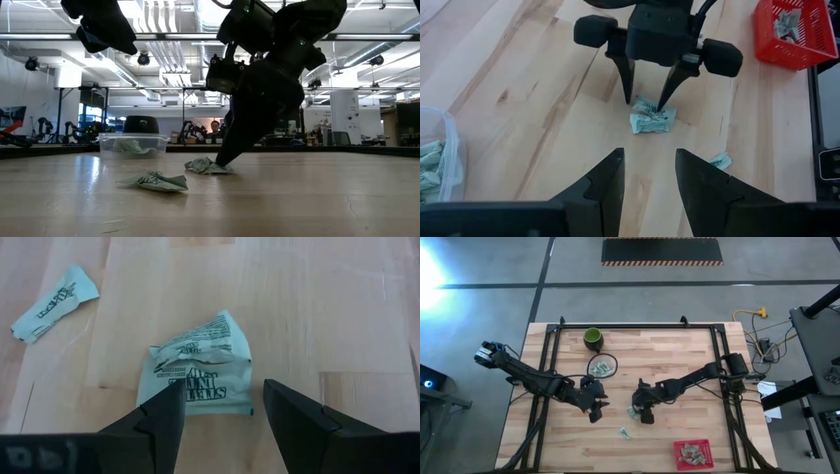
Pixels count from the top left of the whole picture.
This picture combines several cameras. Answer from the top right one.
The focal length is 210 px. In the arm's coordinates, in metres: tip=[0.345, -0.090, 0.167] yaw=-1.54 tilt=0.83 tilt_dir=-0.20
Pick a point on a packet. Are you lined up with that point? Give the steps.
Packet: at (651, 120)
Going straight down, the gripper lands at: (608, 195)
Gap right in the picture ≈ 0.050 m
Gap up in the picture ≈ 0.095 m
Picture right, in the arm's axes = (cos(yaw), sin(yaw)) = (cos(-1.54), sin(-1.54)) = (0.031, -1.000)
Picture up, in the arm's axes = (-sin(yaw), cos(yaw)) = (1.000, 0.031)
Move = gap right · picture right + gap up · picture up = 0.050 · (0.031, -1.000) + 0.095 · (1.000, 0.031) = (0.097, -0.047) m
Goal = tip + move = (0.345, -0.090) + (0.097, -0.047) = (0.442, -0.137) m
Length of the move = √(0.097² + (-0.047)²) = 0.108 m
Lined up (within 0.02 m)? 0.108 ≥ 0.02, so no
